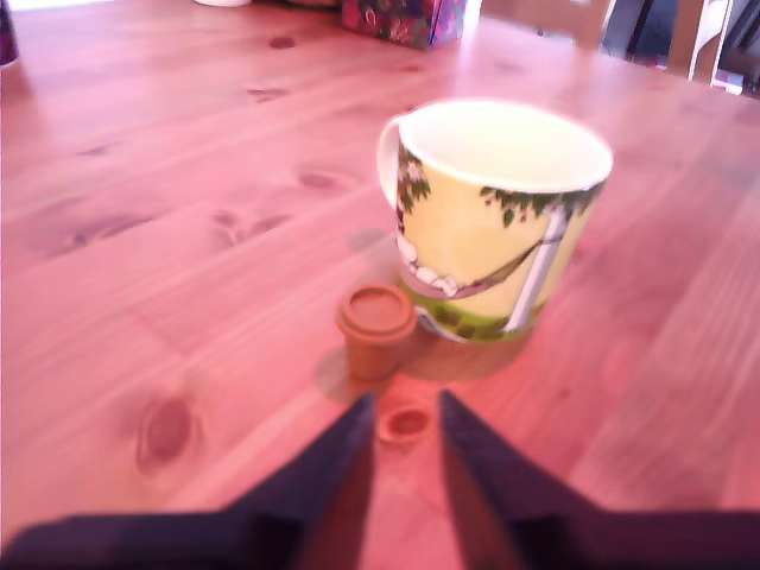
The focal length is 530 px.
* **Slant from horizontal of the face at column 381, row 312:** 3 degrees
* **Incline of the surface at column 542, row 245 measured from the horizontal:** 86 degrees
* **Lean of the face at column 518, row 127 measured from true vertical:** 22 degrees
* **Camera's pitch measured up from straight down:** 51 degrees
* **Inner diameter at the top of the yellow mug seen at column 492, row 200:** 7.8cm
